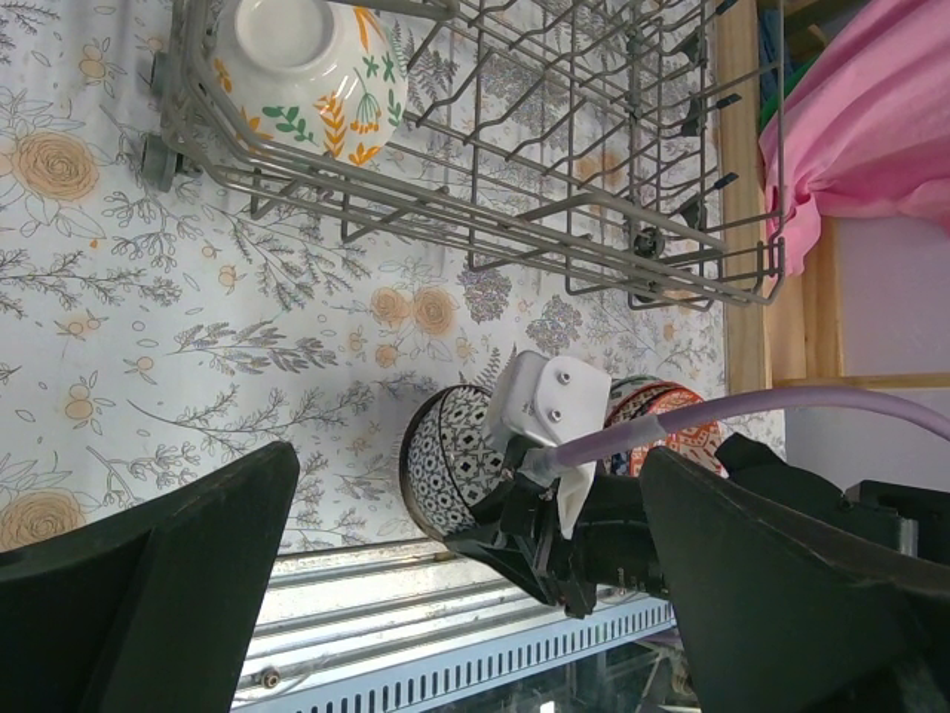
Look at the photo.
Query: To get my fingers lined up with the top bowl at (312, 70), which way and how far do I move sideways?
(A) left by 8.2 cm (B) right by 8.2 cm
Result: (A) left by 8.2 cm
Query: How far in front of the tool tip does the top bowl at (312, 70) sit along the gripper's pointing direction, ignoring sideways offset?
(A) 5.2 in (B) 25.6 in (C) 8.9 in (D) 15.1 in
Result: (C) 8.9 in
